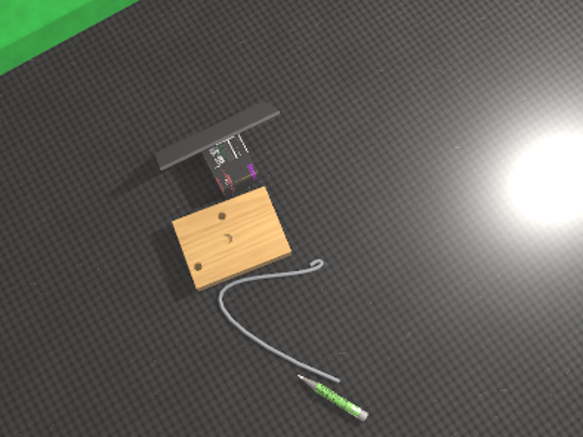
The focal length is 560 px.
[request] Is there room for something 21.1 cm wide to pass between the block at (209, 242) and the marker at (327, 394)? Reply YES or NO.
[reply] NO.
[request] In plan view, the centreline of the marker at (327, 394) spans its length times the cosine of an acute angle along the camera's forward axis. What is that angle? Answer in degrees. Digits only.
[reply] 60
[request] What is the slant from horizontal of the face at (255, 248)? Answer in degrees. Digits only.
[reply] 0
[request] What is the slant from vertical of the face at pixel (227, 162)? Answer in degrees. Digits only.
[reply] 90
